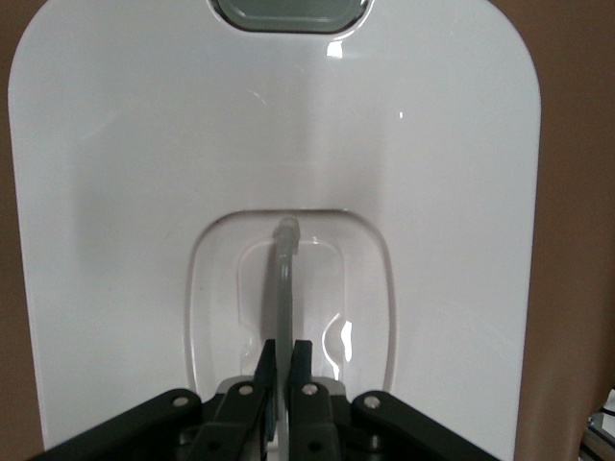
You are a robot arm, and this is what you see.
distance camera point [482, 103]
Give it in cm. Approximately 15.4 centimetres.
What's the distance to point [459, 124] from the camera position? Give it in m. Looks like 0.154 metres.
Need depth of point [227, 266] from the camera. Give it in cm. Depth: 15.6 centimetres.
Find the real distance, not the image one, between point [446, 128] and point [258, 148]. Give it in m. 0.078 metres
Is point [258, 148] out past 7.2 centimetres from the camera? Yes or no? yes
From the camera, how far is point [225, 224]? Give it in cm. I'd estimate 15.3 centimetres.
